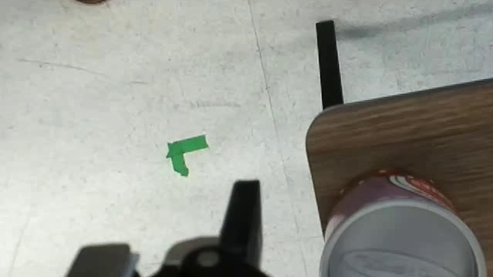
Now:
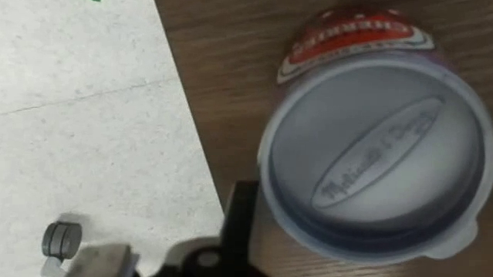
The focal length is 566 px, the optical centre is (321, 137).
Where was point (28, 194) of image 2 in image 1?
out of view
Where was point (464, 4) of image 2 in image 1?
out of view
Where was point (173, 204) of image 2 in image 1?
out of view
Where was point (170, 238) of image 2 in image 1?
out of view
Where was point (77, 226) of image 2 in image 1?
out of view
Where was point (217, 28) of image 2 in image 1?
hidden
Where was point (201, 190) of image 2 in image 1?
out of view
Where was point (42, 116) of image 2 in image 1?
out of view
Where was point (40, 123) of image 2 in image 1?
out of view
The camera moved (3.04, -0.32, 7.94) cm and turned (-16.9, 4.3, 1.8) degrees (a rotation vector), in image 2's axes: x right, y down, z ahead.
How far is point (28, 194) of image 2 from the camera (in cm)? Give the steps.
In image 1: out of view, so can't triangulate
Depth by eye ≈ 106.5 cm
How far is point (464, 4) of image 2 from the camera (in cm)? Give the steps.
In image 1: out of view, so can't triangulate
Depth by eye ≈ 18.0 cm
